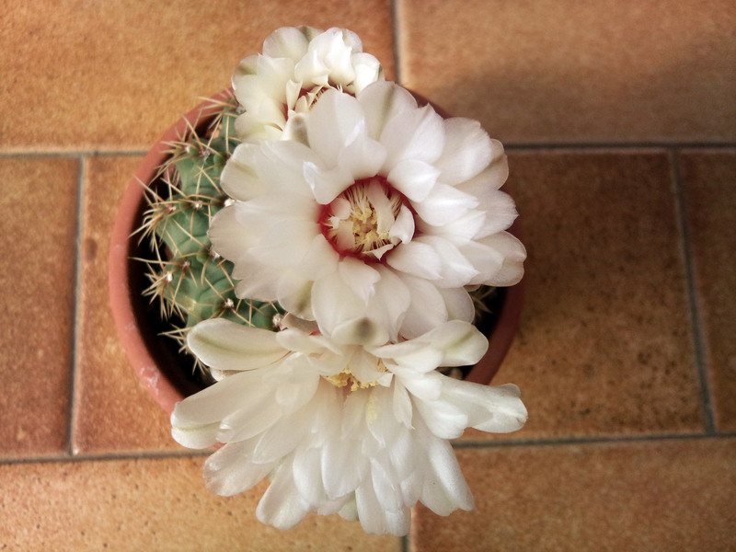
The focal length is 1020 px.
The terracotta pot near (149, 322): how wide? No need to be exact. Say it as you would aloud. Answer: one hundred thirty-seven millimetres
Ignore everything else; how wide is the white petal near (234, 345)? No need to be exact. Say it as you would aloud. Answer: twelve millimetres
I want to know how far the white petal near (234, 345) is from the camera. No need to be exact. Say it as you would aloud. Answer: two hundred sixty-two millimetres
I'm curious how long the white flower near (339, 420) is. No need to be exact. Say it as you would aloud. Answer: ninety millimetres
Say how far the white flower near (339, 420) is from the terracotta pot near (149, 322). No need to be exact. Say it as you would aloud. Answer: one hundred four millimetres
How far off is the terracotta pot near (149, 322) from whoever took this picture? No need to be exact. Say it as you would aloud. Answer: three hundred forty-nine millimetres
